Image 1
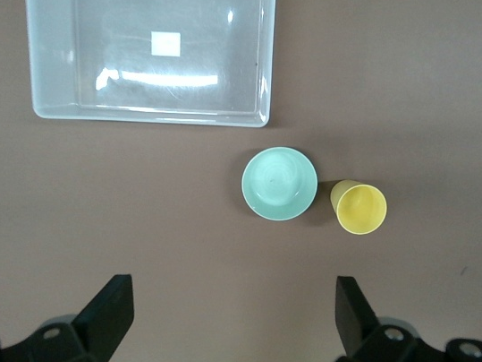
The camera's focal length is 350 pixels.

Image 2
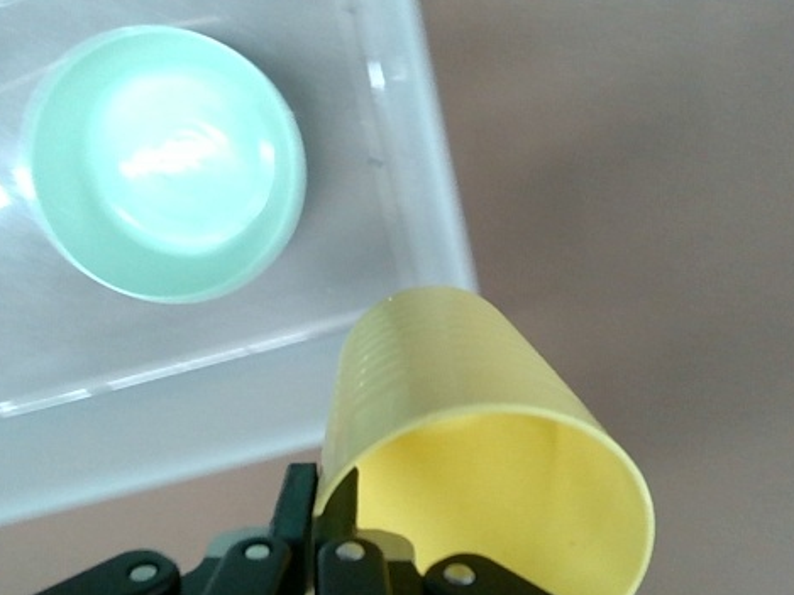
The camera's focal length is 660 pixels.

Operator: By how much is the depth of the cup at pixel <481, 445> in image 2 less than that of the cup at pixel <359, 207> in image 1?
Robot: 355 mm
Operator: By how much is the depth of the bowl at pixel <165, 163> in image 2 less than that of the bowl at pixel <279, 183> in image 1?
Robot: 263 mm
